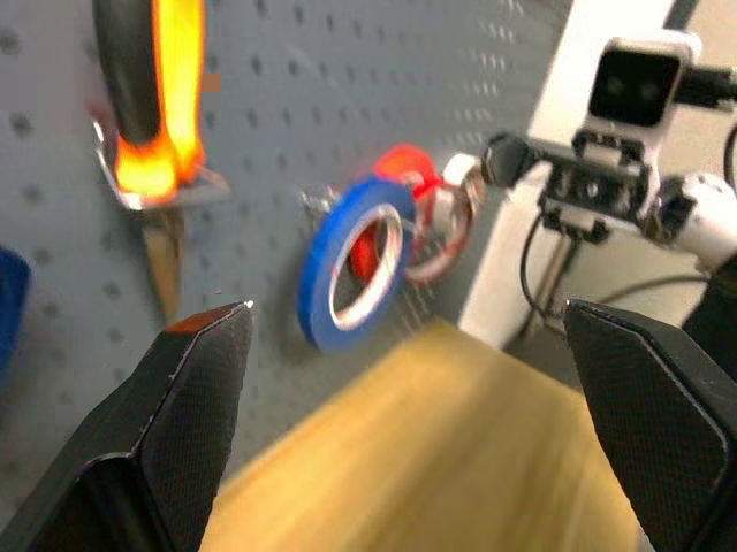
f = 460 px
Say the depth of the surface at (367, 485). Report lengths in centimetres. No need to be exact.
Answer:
38 centimetres or so.
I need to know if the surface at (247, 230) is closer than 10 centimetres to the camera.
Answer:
No.
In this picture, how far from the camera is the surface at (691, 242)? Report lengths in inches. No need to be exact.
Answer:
It's roughly 14 inches from the lens.
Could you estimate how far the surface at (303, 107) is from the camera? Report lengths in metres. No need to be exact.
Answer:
Looks like 0.26 metres.
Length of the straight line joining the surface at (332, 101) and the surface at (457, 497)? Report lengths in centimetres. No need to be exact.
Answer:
I get 33 centimetres.
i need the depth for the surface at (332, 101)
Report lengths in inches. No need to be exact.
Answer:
I'd estimate 11 inches.
